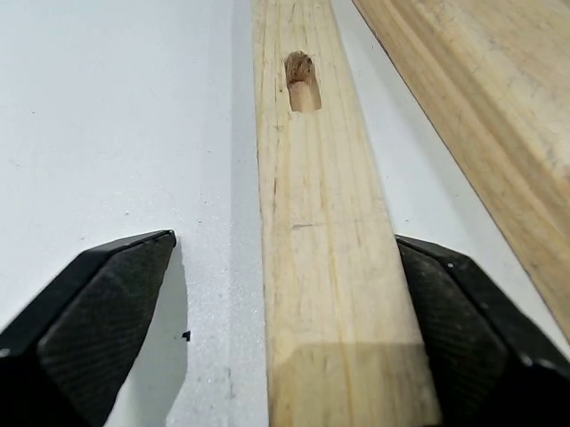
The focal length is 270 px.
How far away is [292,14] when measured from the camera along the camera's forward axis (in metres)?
0.114

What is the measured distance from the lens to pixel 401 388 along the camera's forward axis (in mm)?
61

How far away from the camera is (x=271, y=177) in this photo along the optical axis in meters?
0.082

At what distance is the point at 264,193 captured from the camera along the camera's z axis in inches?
3.12

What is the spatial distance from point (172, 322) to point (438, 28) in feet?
0.512

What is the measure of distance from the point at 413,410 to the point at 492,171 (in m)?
0.082

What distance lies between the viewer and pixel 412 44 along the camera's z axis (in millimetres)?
132

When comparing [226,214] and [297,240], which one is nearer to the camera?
[297,240]

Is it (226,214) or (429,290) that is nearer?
(429,290)

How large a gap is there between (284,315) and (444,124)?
0.100m

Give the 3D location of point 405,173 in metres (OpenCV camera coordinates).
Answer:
(0.053, -0.024, 0.118)

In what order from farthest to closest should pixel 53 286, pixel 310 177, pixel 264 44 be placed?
pixel 264 44 → pixel 310 177 → pixel 53 286

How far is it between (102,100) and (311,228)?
127mm

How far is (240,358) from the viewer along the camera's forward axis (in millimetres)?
89

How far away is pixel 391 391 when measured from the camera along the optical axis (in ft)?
0.198

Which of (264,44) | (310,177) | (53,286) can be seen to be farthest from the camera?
(264,44)

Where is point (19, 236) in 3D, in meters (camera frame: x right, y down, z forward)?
(-0.103, 0.003, 0.104)

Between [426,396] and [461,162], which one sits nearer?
[426,396]

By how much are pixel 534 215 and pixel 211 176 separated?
0.384 feet

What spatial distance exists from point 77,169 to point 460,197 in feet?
0.526

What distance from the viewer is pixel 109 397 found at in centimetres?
6.5

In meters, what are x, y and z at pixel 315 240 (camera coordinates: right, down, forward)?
(0.009, 0.004, 0.074)

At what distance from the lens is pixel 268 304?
2.68 inches
